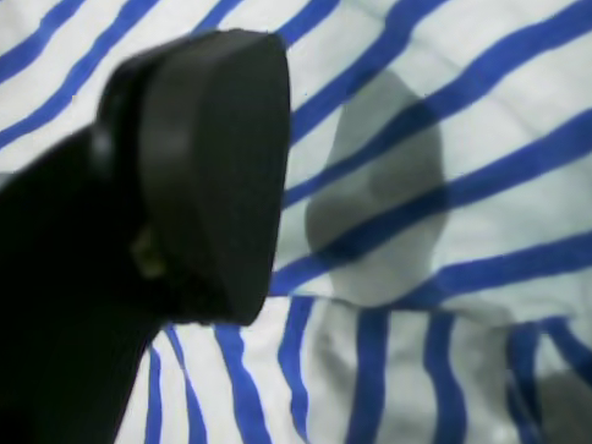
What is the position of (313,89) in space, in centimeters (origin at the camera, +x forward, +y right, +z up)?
(14.3, 0.4, 2.8)

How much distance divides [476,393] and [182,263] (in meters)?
0.07

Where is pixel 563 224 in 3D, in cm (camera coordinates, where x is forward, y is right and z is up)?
(11.1, 4.6, -0.1)

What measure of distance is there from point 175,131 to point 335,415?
8.7 centimetres

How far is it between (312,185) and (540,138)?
5.2 cm

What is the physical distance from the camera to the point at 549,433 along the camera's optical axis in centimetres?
11.8

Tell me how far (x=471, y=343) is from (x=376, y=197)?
3.4 centimetres

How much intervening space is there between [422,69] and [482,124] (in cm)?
1.7

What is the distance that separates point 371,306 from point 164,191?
71 millimetres

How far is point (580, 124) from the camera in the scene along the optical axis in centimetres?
10.6

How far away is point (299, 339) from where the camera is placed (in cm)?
15.1

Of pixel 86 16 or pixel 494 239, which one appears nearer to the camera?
pixel 494 239

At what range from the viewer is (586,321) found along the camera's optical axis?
4.44 inches

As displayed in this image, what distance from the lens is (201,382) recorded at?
0.17m

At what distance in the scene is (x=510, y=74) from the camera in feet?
0.37

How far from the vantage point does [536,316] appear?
0.12 meters

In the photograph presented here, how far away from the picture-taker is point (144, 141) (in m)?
0.08

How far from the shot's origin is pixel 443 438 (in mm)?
130

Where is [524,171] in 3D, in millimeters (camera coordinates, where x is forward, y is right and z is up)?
(114, 40, 9)

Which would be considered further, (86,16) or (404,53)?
(86,16)

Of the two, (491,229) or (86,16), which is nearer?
(491,229)
